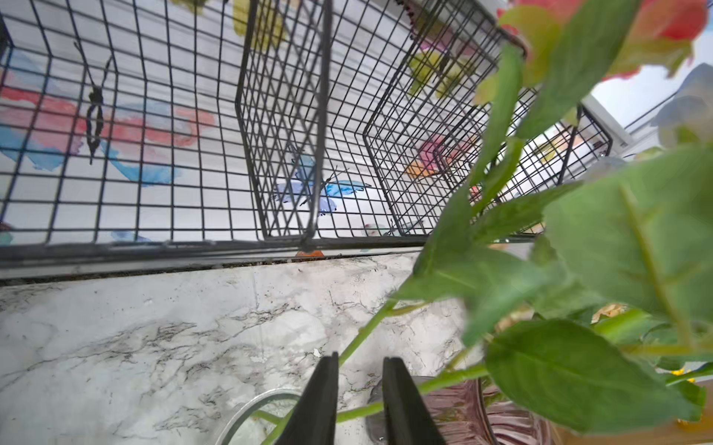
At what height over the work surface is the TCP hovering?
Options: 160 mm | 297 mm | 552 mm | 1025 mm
297 mm
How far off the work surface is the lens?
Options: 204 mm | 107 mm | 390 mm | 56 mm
390 mm
